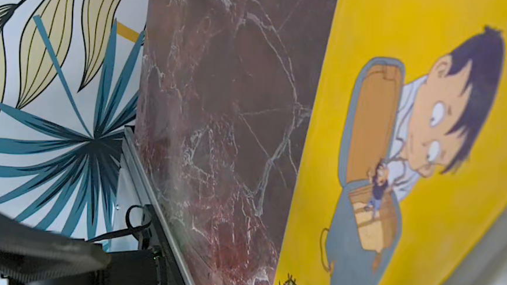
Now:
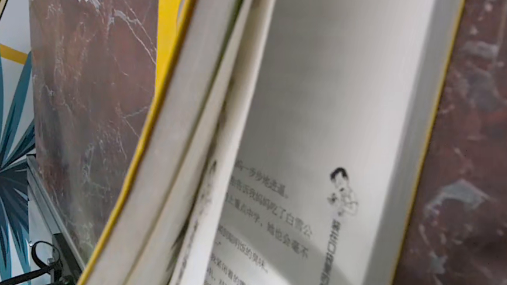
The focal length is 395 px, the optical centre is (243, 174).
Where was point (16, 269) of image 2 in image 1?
[101, 226]
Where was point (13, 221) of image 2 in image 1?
[104, 183]
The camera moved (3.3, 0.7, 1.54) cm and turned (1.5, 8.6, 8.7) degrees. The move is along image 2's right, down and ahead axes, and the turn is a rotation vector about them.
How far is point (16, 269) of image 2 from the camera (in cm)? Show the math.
In image 1: (101, 226)
Lens distortion: small, but non-square pixels can throw off triangulation
Depth: about 69.4 cm
